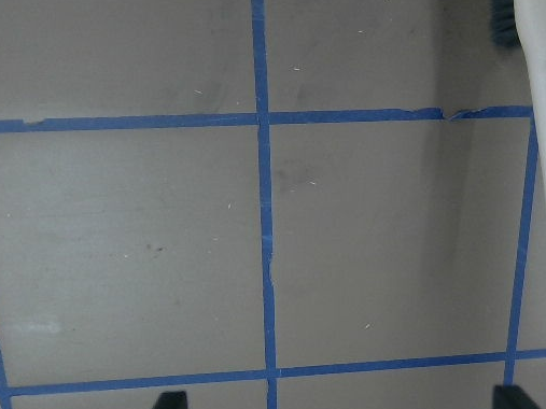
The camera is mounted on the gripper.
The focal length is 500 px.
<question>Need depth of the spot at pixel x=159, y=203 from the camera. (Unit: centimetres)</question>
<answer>In camera coordinates, the spot at pixel x=159, y=203 has a depth of 42.7 cm.</answer>
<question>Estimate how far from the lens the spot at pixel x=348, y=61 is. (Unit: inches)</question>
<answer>The spot at pixel x=348, y=61 appears at a camera distance of 16.0 in.</answer>
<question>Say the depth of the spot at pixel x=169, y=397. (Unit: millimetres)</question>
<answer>The z-distance from the camera to the spot at pixel x=169, y=397 is 141 mm.</answer>
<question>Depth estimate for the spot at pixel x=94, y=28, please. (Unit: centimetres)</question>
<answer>The spot at pixel x=94, y=28 is at a depth of 39.3 cm.</answer>
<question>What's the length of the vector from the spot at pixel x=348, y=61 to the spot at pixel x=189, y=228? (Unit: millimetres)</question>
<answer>The Euclidean distance from the spot at pixel x=348, y=61 to the spot at pixel x=189, y=228 measures 193 mm.</answer>
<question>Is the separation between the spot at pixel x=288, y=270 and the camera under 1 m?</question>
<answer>Yep</answer>
